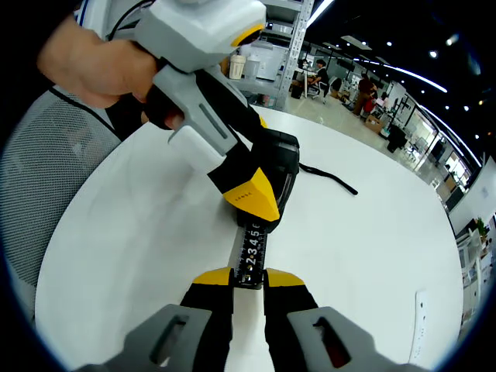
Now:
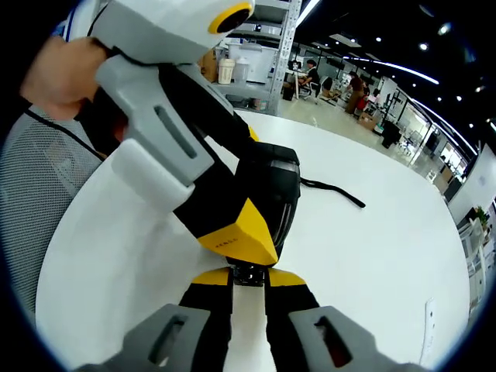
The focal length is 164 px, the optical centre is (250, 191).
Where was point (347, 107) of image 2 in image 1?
[354, 108]
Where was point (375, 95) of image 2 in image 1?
[383, 99]
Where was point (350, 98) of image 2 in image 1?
[358, 100]
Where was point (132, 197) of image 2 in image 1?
[151, 173]
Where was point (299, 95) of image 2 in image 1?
[307, 94]
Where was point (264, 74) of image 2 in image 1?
[274, 71]
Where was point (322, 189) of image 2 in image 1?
[319, 175]
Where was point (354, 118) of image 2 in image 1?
[361, 120]
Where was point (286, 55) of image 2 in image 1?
[296, 54]
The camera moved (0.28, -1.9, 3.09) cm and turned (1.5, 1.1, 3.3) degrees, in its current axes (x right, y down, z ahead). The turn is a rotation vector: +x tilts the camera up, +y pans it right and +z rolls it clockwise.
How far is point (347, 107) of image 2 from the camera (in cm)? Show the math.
Match in image 1: (354, 108)
Lens distortion: too large to triangulate
Estimated depth ≈ 369.3 cm
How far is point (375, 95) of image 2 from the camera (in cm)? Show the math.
Match in image 1: (383, 99)
Lens distortion: too large to triangulate
Estimated depth ≈ 334.9 cm
